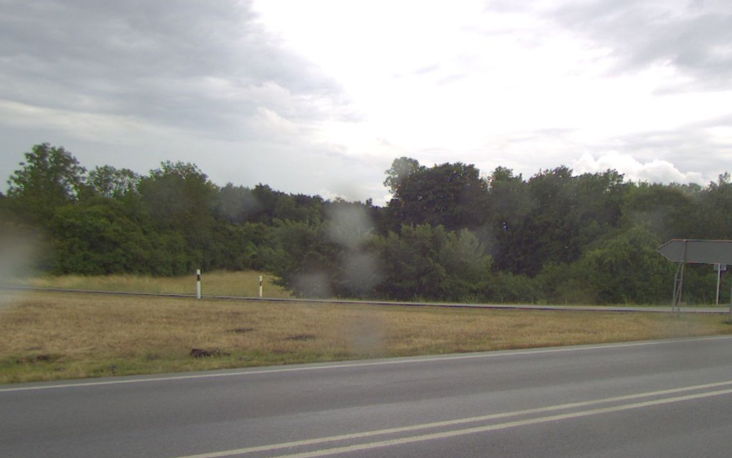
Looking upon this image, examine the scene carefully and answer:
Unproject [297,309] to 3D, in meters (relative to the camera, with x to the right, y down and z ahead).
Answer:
(-2.03, 2.30, 18.43)

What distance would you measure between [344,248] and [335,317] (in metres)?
28.4

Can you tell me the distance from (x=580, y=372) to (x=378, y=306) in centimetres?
1211

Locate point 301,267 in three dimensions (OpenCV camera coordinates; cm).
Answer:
(-477, 278, 4603)

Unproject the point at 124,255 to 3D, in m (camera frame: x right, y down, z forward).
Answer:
(-22.49, 2.49, 58.69)

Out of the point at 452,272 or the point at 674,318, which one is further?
the point at 452,272

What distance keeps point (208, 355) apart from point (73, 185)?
69824 mm

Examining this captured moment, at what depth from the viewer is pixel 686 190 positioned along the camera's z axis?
5039 cm

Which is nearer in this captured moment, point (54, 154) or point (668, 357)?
point (668, 357)

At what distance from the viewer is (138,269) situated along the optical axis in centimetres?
6006

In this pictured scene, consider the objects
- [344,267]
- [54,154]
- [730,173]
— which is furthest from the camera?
[54,154]

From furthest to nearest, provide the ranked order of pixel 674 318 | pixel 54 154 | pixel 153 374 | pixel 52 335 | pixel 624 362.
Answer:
1. pixel 54 154
2. pixel 674 318
3. pixel 52 335
4. pixel 624 362
5. pixel 153 374

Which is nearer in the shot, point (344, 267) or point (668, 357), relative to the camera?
point (668, 357)

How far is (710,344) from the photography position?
12226 millimetres

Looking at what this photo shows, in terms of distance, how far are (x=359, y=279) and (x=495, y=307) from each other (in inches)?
935

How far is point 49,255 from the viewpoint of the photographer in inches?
2155

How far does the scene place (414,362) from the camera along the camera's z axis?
9661 mm

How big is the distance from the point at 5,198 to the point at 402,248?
121 feet

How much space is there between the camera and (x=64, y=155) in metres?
70.4

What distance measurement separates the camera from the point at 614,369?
9.19m

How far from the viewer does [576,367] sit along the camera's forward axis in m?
9.13

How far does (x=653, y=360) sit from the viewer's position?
33.4 feet

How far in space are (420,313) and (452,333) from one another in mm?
4244
